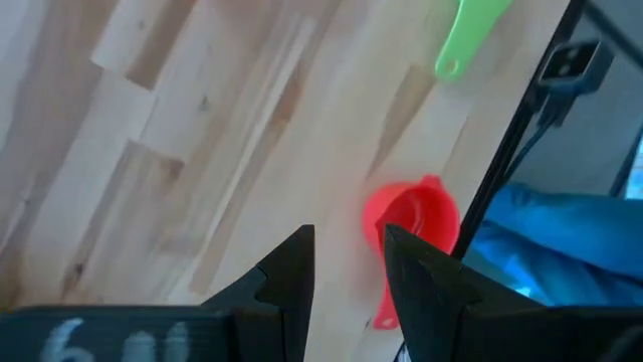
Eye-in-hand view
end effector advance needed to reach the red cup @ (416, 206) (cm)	17.8
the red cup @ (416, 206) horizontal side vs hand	right
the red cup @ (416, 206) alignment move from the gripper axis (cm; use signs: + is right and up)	[7.4, -6.6]
